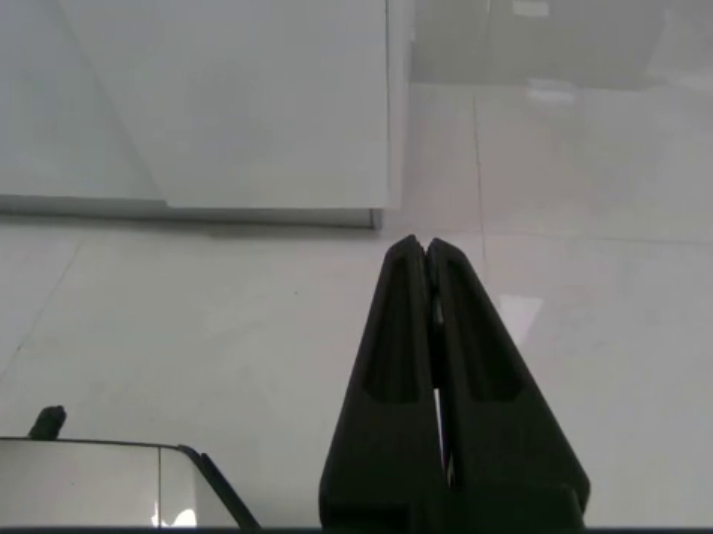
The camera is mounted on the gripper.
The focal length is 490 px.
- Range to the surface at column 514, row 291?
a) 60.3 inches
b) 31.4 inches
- b)
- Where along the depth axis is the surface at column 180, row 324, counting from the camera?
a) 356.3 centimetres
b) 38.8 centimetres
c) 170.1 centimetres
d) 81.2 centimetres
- d)
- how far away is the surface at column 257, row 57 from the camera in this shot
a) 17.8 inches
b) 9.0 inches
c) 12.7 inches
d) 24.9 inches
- d)
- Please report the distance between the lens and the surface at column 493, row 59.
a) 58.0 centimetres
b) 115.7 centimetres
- b)
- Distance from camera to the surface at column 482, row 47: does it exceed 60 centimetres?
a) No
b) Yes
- b)
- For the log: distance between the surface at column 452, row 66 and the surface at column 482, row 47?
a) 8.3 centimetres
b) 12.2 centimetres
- a)
